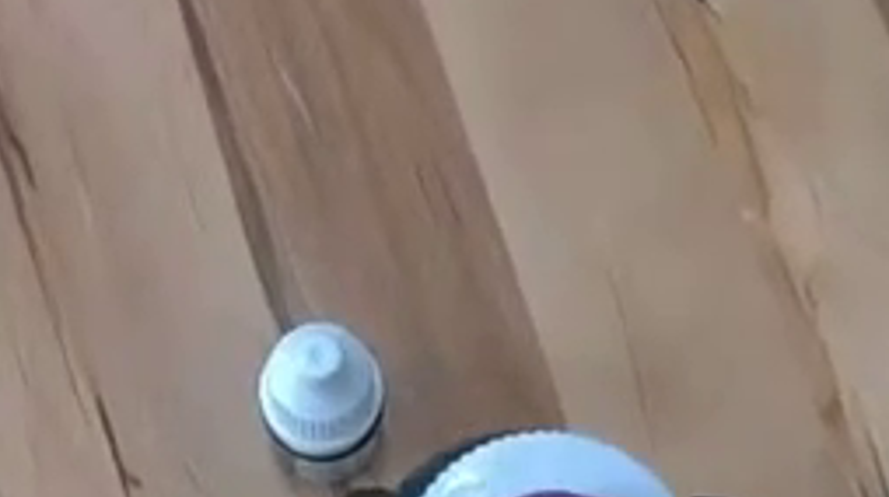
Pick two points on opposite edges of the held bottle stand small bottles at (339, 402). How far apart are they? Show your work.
Physical span ≈ 1.8 cm
Opposite edges: (260, 402), (383, 402)
Span in pixels = 383 − 260 = 123 px
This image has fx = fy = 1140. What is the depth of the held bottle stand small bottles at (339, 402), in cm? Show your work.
Distance = focal length × physical span ÷ span in pixels = 1140 × 1.8 ÷ 123 = 16.7 cm
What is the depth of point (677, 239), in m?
0.21
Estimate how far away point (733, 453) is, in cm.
19.9
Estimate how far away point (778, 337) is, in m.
0.20
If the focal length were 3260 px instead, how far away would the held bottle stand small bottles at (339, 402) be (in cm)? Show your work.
Distance = focal length × physical span ÷ span in pixels = 3260 × 1.8 ÷ 123 = 47.7 cm
